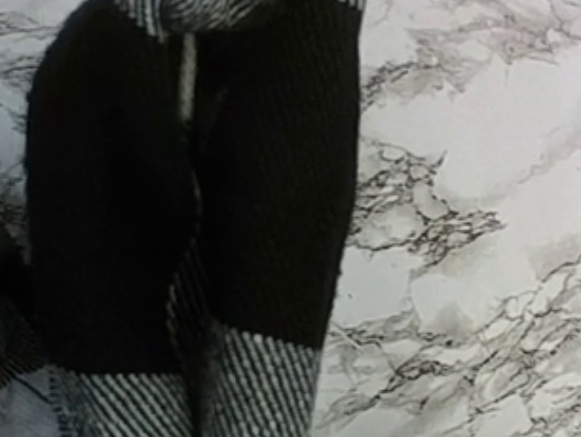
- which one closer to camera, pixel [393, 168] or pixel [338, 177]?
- The closer one is pixel [338, 177].
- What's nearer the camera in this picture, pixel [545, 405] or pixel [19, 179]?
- Pixel [19, 179], it seems.
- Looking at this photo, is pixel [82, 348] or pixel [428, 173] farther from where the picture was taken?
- My answer is pixel [428, 173].
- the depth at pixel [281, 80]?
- Somewhere near 3.0 in.
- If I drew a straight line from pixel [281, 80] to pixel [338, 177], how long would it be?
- Roughly 0.5 in.
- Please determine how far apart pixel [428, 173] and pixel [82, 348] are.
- Approximately 11.8 in.
